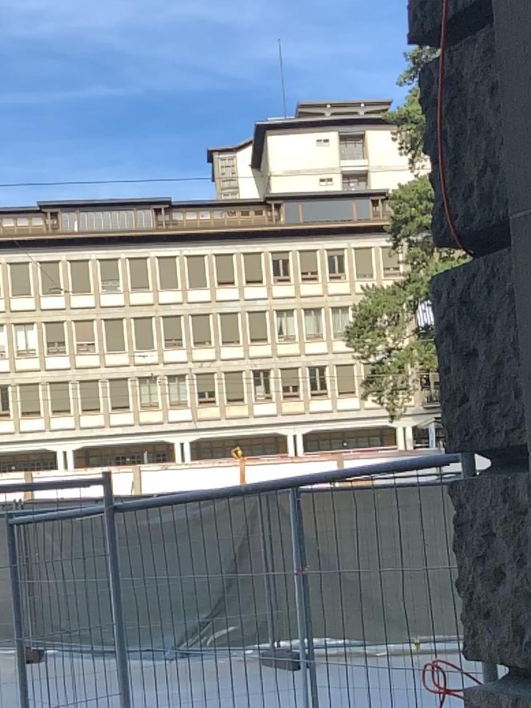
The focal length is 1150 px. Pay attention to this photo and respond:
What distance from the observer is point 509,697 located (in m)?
2.53

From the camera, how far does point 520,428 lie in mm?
2421

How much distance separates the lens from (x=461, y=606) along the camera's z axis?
103 inches

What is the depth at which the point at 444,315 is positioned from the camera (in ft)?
9.04

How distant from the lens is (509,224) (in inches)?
96.6

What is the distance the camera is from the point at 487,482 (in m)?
2.50

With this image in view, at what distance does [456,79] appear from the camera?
8.91 ft
